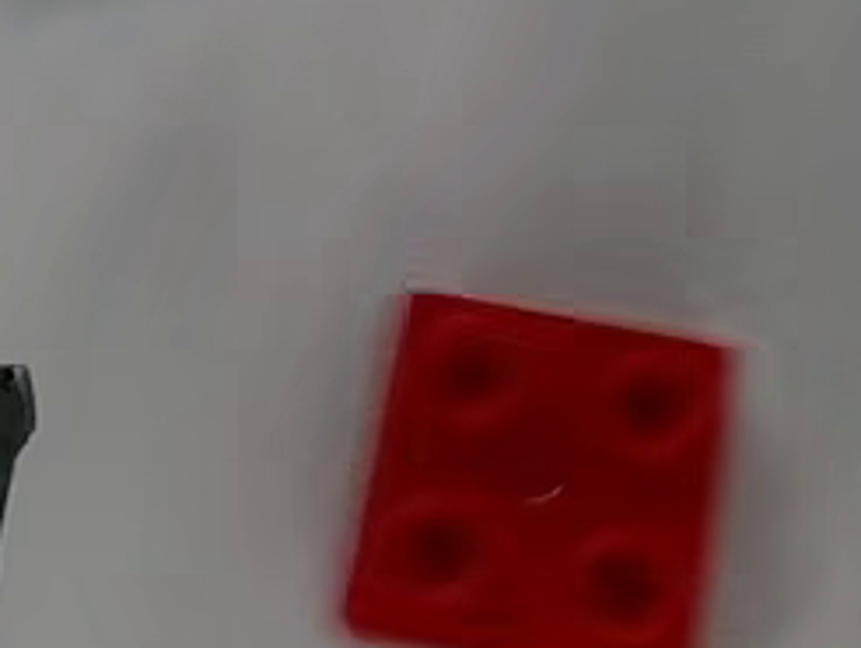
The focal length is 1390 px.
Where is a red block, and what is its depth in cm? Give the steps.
Location: (551, 450)
Endpoints: (377, 459), (711, 522)
Size in the image = sqrt((711 - 377)^2 + (522 - 459)^2) = 340 px
Physical size ≈ 2.9 cm
Distance from the camera = focal length * physical size / size in the image = 1390 * 2.9 / 340 = 11.9 cm
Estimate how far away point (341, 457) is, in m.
0.132
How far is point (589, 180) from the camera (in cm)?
14.1
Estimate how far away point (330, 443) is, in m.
0.132
